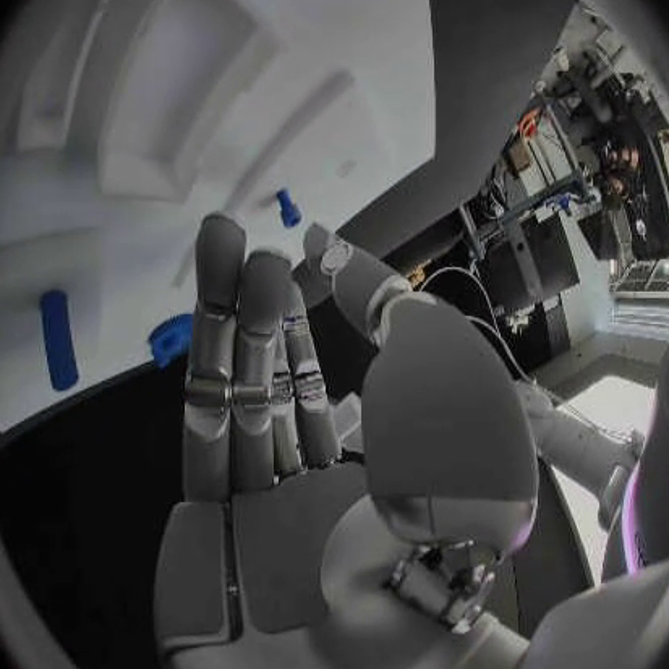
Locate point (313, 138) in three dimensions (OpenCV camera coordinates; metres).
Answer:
(-0.013, -0.090, 0.105)

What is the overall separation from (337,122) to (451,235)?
4.331 ft

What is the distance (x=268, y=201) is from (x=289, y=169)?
0.026 m

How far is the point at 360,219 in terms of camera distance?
0.281 m

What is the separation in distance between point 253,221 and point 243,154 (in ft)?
0.179

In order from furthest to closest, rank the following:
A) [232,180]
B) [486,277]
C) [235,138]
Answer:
1. [486,277]
2. [232,180]
3. [235,138]

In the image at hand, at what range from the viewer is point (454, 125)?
155 millimetres

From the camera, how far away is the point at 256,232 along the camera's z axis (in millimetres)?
163

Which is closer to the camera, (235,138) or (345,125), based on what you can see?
(235,138)

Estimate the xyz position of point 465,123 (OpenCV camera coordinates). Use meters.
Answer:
(0.131, -0.172, 0.156)

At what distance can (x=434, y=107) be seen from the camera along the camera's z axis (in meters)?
0.120

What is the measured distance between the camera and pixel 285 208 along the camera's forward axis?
129 millimetres

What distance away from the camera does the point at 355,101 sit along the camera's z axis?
0.306 ft

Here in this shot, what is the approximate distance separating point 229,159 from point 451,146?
0.767 ft

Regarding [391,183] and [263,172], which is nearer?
[263,172]

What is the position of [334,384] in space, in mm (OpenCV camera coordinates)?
(1, 263, 1403)

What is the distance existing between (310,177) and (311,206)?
0.038m

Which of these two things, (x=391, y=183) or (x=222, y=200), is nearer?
(x=222, y=200)

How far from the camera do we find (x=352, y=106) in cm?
9.6

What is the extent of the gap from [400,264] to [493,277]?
56.7 centimetres

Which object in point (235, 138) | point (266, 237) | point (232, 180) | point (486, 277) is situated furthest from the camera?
point (486, 277)

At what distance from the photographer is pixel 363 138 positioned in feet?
0.414

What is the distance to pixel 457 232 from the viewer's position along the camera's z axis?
1.125 meters
